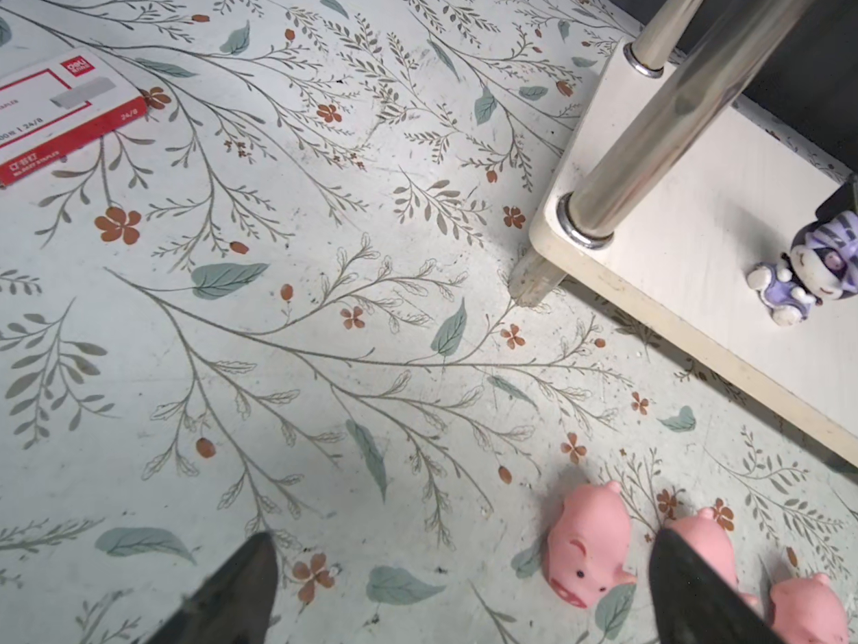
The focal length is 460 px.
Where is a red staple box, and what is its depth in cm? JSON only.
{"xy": [31, 120], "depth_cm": 20.3}
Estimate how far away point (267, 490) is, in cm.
18.3
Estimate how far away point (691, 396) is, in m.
0.282
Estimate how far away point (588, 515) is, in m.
0.200
